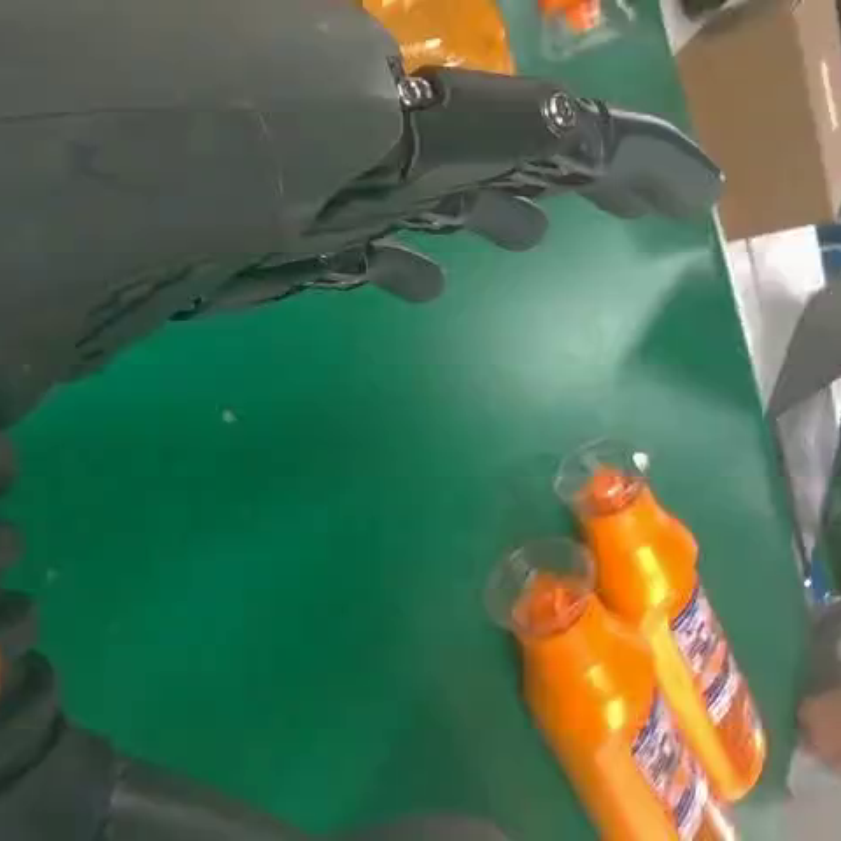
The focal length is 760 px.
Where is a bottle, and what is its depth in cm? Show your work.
Position in the image: (596, 705)
Endpoints: (545, 732), (654, 680)
Span in the image = sqrt((654 - 545)^2 + (732 - 680)^2) = 121 px
Real span: about 7.2 cm
Distance = focal length * real span / span in the image = 760 * 7.2 / 121 = 45.2 cm
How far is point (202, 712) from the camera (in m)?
0.269
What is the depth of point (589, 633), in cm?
42.4
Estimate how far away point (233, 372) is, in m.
0.299
